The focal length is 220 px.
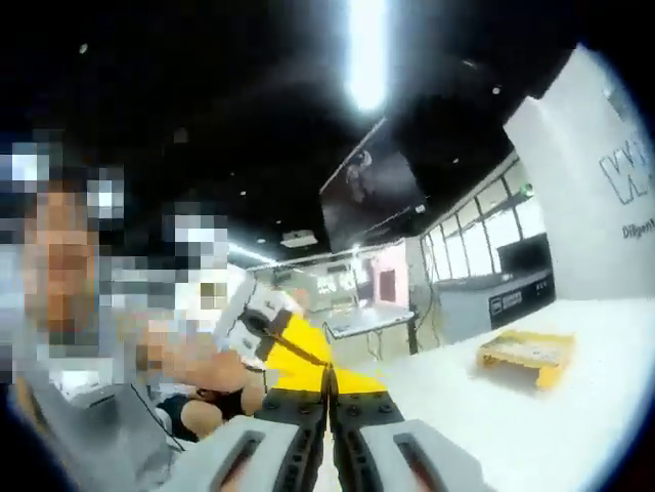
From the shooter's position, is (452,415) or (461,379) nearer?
(452,415)

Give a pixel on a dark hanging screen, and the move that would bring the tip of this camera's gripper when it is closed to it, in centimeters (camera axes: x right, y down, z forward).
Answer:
[374,195], offset (14.4, -30.6, 59.2)

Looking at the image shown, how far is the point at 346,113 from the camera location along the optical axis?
1.848 meters

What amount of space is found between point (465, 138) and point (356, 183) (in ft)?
8.772

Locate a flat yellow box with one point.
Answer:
[527, 354]

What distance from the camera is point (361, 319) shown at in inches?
29.74

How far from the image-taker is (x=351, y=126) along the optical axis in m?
2.051

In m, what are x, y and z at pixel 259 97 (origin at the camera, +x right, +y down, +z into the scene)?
(-0.649, -1.561, 1.469)

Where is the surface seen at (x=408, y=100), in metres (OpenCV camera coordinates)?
(0.823, -1.727, 1.649)

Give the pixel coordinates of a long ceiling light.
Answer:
[366, 51]

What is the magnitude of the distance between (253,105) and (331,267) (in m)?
4.244

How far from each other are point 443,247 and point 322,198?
496.5 centimetres

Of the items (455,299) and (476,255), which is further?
(476,255)

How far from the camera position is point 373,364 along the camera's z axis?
2.031 ft

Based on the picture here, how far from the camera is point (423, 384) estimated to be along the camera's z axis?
40.9cm

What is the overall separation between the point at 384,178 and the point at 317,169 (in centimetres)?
242.2

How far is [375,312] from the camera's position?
833 mm

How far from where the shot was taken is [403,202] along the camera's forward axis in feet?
1.981

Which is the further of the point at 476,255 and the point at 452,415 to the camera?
the point at 476,255

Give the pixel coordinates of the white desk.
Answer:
(481, 431)

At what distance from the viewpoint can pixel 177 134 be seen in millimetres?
1528
